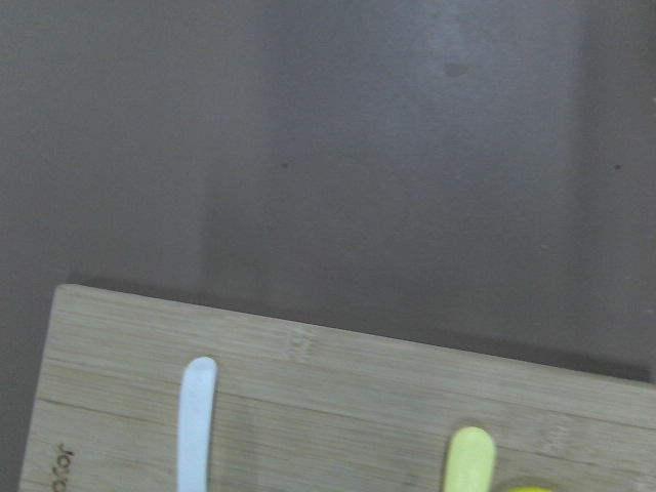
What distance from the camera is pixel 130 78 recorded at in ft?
0.951

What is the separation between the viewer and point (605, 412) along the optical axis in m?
0.235

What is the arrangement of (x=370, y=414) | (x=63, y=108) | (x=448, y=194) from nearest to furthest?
1. (x=370, y=414)
2. (x=448, y=194)
3. (x=63, y=108)

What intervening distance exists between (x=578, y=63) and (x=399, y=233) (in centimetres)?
13.9

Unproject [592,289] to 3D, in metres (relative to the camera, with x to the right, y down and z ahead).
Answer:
(0.143, 0.024, 0.257)

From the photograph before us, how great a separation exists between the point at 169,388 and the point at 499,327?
183 millimetres

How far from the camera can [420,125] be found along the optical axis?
272mm

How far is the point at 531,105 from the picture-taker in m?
0.267

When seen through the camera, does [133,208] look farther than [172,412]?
Yes

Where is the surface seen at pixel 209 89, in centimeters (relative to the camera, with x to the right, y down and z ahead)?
(-7.2, -9.3, 28.5)

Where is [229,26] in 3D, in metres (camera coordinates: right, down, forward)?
(-0.061, -0.132, 0.287)

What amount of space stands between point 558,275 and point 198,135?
0.220 meters

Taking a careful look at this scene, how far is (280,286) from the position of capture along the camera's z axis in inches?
10.70

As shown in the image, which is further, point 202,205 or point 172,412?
point 202,205

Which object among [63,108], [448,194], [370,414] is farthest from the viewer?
[63,108]

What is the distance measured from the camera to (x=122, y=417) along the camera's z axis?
258 mm

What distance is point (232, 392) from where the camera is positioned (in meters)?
0.254

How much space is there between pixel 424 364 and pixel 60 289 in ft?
0.678

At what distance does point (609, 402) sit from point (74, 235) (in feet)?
1.014

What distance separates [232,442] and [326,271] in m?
0.104

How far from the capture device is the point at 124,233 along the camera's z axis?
28.3 cm

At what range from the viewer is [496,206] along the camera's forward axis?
0.869 ft

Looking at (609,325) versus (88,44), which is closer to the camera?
(609,325)
